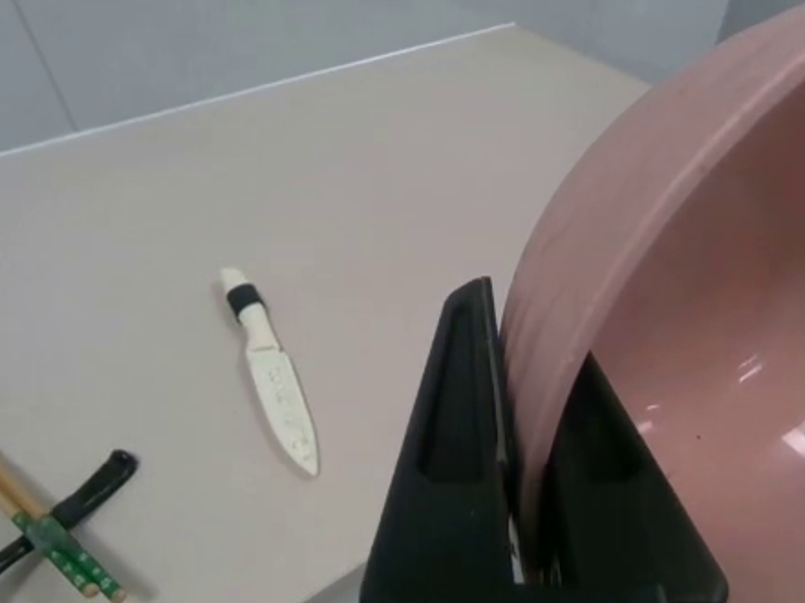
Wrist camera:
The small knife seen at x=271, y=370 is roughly 0.03 meters across.
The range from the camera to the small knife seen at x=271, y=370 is 0.39 meters.
